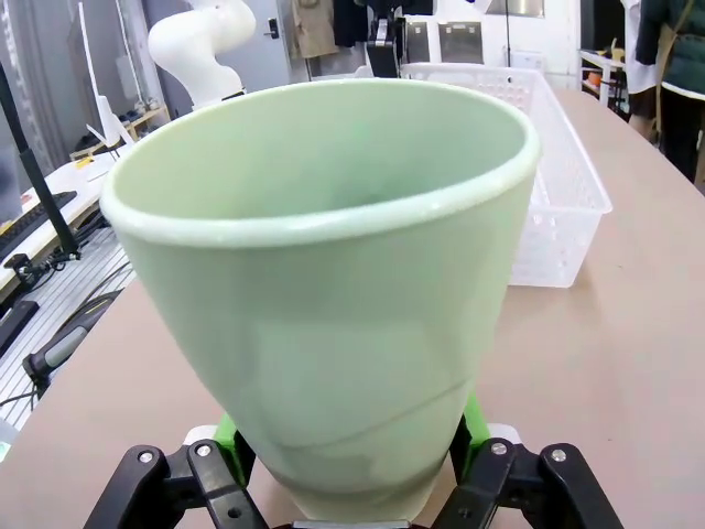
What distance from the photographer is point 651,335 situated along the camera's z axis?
0.208 m

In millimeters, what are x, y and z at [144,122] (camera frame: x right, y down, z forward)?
(-1756, -1321, 2877)

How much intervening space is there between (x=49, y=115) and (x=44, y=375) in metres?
2.713

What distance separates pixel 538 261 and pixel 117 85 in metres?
3.590

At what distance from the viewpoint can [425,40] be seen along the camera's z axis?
3243 mm

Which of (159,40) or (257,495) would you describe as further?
(159,40)

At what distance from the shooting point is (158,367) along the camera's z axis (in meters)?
0.248

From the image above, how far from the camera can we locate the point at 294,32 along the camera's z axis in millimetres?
3348

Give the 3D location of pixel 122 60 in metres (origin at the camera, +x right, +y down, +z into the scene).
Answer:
(-1.941, -1.849, 2.612)

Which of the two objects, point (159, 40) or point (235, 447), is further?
point (159, 40)

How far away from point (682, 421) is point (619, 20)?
14.217 feet

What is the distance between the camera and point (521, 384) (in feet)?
0.665

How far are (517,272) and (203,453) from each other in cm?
22.4

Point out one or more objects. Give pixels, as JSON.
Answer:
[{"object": "green cup", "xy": [329, 277]}]

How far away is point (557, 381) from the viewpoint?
0.652ft

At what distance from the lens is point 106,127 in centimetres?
73.7

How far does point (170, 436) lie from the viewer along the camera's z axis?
0.203 meters

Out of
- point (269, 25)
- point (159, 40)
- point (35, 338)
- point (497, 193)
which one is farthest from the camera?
point (269, 25)
